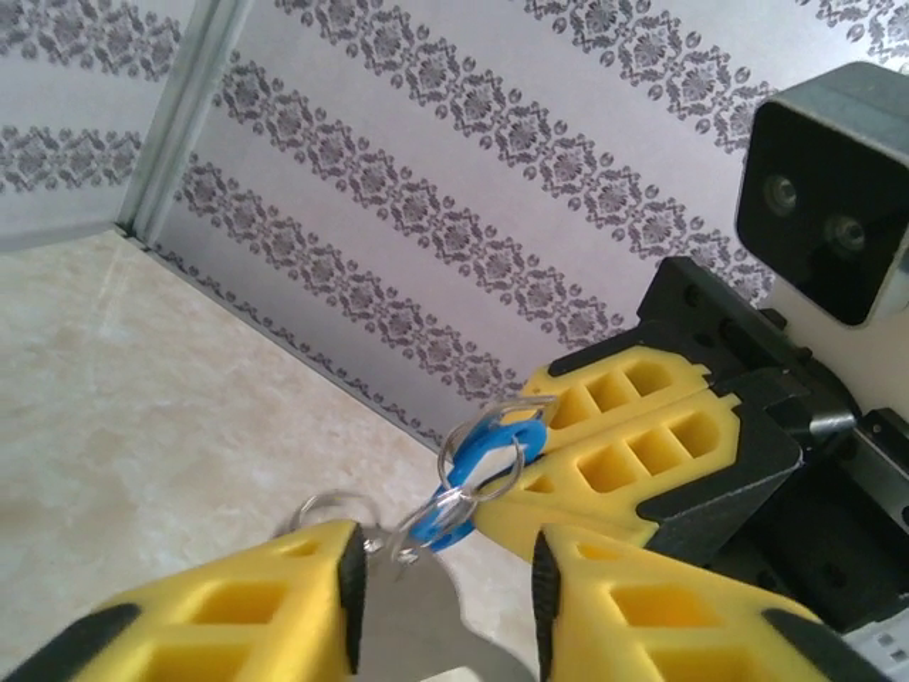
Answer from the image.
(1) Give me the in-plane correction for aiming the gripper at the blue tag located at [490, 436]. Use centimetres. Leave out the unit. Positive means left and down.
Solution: -0.9, -0.3
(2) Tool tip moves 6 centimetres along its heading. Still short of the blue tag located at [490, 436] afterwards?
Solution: no
